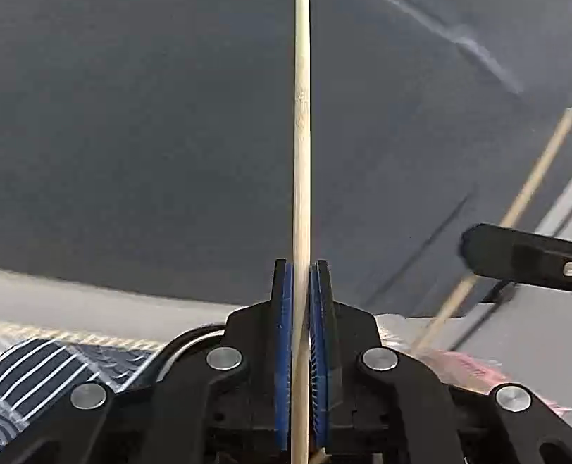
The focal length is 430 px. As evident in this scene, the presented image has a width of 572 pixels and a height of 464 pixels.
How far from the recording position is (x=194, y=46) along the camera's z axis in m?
0.232

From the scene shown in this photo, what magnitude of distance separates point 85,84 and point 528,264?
239 millimetres

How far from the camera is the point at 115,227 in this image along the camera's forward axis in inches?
11.95

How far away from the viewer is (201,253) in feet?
1.156

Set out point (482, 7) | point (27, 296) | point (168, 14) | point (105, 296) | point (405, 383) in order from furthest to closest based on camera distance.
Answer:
point (105, 296)
point (27, 296)
point (482, 7)
point (168, 14)
point (405, 383)

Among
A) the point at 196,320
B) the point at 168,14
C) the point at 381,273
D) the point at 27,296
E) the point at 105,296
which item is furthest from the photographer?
the point at 381,273

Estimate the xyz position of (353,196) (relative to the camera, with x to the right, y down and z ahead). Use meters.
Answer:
(0.057, -0.030, 0.367)

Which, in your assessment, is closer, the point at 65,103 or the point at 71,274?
the point at 65,103

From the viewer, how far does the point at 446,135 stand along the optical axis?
358 millimetres

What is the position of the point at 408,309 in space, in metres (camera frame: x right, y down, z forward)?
(0.160, 0.106, 0.558)

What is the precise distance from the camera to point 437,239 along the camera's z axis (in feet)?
1.538

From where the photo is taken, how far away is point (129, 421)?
0.247ft

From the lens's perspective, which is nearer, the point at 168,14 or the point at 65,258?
the point at 168,14

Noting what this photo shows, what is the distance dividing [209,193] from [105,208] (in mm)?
77

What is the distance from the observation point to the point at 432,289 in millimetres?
546

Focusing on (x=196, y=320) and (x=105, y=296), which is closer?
(x=105, y=296)

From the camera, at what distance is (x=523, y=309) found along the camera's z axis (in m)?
0.647

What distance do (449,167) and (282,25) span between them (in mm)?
227

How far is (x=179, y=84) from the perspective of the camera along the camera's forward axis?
0.245 meters

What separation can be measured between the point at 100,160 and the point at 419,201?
0.950 feet

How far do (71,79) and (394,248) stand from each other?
0.346m

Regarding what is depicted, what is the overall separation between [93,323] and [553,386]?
2.162ft

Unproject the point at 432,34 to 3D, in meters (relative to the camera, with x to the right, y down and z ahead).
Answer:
(0.108, -0.141, 0.280)
